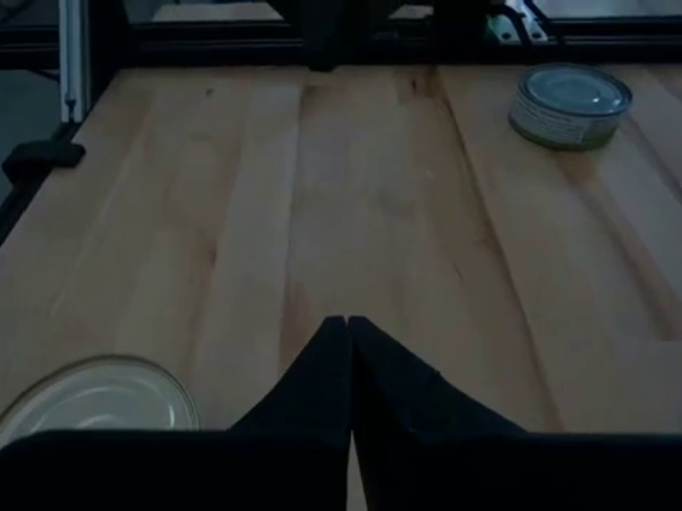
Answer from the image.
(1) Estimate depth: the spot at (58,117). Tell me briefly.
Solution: I'd say 0.411 meters.
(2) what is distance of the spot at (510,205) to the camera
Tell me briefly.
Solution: I'd say 0.338 meters.
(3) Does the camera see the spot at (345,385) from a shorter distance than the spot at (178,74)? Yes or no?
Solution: yes
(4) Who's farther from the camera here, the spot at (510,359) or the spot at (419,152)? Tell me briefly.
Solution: The more distant is the spot at (419,152).
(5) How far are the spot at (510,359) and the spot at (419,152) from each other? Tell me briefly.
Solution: Roughly 0.192 meters in a straight line.
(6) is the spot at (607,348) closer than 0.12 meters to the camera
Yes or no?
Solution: no
